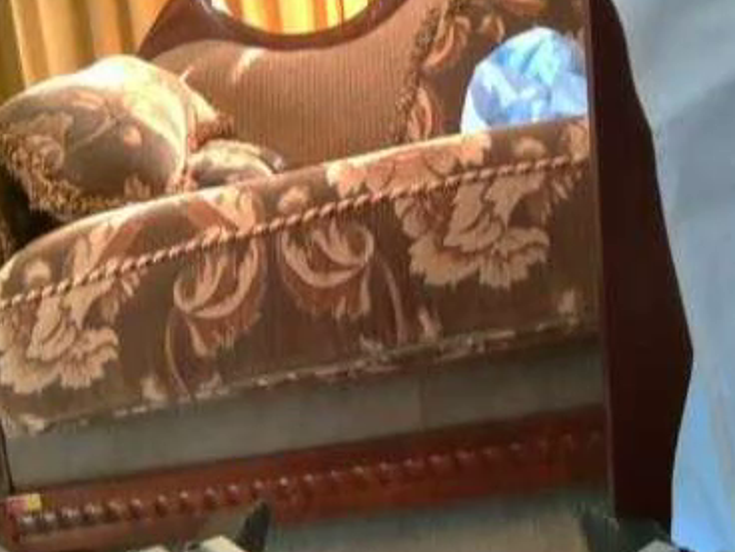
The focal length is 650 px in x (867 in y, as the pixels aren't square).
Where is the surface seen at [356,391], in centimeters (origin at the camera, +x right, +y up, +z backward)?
(-1.6, -12.9, -96.7)

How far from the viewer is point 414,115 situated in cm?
144.6

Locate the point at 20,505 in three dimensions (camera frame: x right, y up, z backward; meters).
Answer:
(-0.548, -0.272, -1.030)

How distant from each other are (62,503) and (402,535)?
0.542 m

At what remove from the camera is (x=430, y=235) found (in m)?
0.862

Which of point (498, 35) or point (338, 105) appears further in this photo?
point (338, 105)

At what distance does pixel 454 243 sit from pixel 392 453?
0.884ft

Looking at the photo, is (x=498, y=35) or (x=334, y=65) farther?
(x=334, y=65)

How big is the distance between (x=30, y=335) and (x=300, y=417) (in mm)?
390

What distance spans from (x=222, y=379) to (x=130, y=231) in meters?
0.210

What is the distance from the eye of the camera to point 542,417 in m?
0.950

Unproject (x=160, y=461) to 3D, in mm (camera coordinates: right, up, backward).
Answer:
(-323, -217, -1016)

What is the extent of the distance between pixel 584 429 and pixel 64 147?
882mm

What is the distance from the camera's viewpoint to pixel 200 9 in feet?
6.012

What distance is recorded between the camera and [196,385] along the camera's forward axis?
35.72 inches

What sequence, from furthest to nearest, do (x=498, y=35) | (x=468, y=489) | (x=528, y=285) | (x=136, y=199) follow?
(x=498, y=35) > (x=136, y=199) > (x=468, y=489) > (x=528, y=285)

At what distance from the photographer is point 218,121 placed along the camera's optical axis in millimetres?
1659

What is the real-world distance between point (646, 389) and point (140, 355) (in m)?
0.659

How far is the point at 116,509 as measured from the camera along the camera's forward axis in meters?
1.015

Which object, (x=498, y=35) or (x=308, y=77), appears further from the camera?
(x=308, y=77)

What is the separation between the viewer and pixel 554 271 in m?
0.842

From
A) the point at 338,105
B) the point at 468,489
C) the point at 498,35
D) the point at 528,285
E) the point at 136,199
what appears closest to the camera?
the point at 528,285

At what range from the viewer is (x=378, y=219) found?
87.4cm
